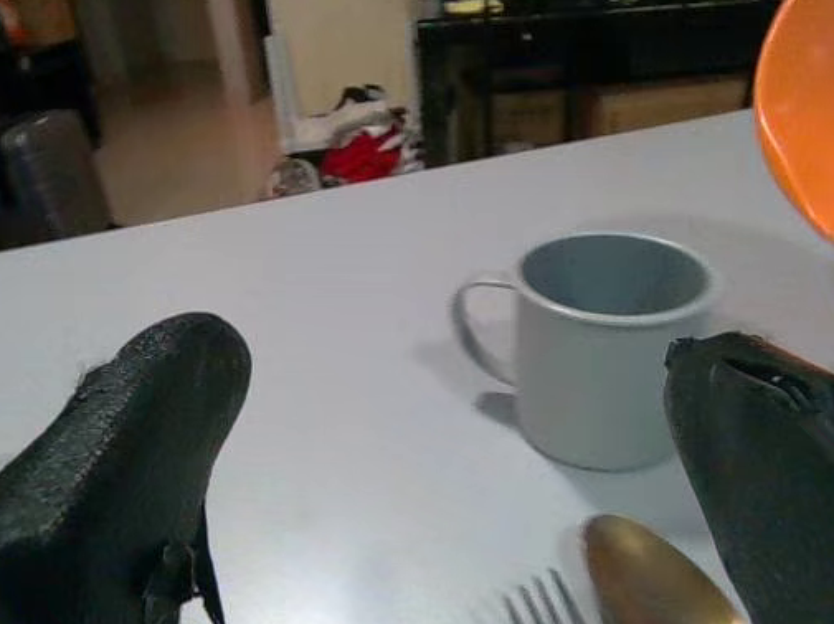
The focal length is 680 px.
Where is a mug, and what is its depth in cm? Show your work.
Location: (597, 344)
Endpoints: (512, 383), (705, 318)
Size in pixels = √((705 - 512)² + (383 - 318)²) = 204 px
Real size ≈ 8.0 cm
Depth = focal length · real size / size in pixels = 680 · 8.0 / 204 = 26.7 cm
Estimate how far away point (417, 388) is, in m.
0.354
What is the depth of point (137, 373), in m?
0.072
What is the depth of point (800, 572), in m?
0.070
